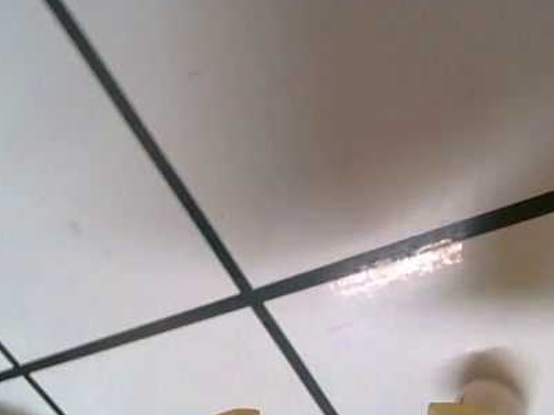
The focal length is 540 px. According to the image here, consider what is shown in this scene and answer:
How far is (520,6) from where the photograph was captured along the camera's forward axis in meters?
0.08

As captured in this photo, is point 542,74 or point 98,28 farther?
point 98,28

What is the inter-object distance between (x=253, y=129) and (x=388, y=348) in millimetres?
56

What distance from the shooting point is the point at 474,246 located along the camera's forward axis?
3.86 inches

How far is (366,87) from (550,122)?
0.03 meters

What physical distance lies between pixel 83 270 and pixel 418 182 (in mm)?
92

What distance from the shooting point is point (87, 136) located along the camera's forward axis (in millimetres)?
123

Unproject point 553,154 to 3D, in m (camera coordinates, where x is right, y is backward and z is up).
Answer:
(0.045, -0.085, 0.009)

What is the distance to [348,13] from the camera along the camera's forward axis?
0.09 m

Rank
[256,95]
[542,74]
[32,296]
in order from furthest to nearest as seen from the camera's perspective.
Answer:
[32,296]
[256,95]
[542,74]

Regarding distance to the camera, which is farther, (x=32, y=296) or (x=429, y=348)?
(x=32, y=296)

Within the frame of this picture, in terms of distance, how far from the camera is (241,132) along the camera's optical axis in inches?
4.21

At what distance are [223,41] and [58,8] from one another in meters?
0.04

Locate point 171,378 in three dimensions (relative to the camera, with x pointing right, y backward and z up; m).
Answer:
(-0.029, -0.153, -0.048)

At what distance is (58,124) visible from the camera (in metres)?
0.12

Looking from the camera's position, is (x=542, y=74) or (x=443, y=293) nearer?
(x=542, y=74)

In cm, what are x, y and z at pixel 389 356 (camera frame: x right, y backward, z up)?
(2.5, -11.8, -3.3)

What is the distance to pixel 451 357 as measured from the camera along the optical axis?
0.11 metres

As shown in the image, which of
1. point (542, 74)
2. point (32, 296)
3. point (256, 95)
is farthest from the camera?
point (32, 296)

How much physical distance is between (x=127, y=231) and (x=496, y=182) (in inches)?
3.32

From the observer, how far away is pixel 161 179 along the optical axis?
12.0 cm

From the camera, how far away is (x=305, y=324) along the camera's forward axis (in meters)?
0.12
